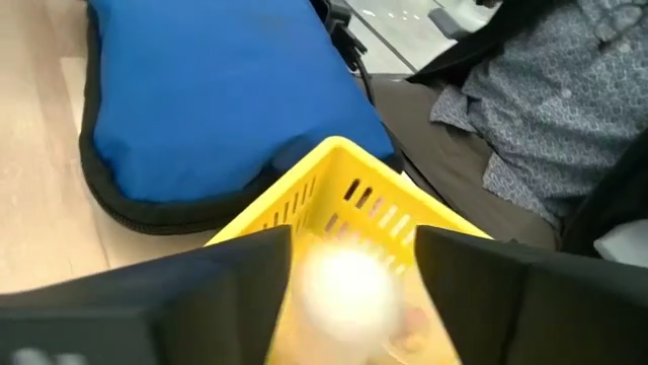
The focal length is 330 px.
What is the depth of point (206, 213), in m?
0.150
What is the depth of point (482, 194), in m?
0.587
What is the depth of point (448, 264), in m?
0.085
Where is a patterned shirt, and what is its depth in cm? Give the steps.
Position in the image: (550, 100)
Edges: (517, 36), (615, 161)
Apparent size = √((615 − 517)² + (161 − 36)²) = 159 px
Physical size ≈ 27.9 cm
Depth = focal length × physical size / apparent size = 330 × 27.9 / 159 = 57.9 cm
